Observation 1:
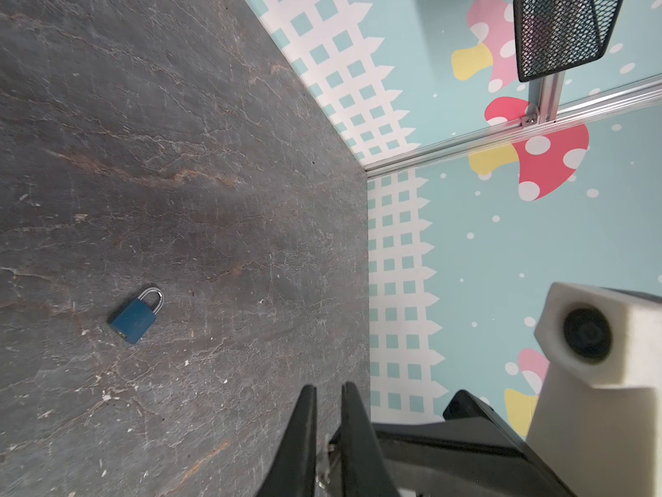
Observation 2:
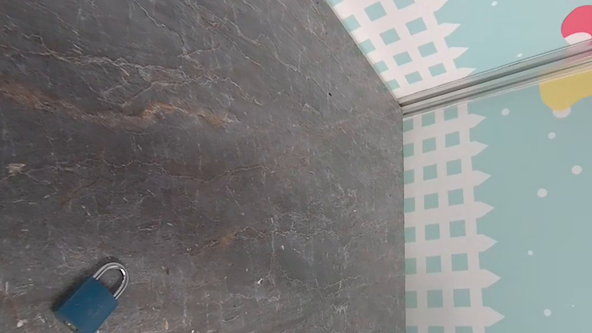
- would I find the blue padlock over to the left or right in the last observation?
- Left.
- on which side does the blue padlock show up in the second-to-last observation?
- Left.
